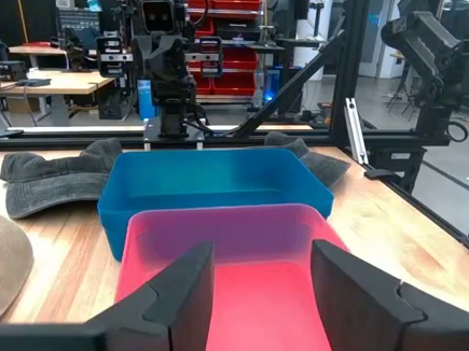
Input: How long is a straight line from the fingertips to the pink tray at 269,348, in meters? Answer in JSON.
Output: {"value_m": 0.204}
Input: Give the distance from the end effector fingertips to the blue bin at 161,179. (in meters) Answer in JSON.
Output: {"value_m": 0.439}
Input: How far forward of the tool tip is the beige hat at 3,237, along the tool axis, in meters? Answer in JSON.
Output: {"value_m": 0.229}
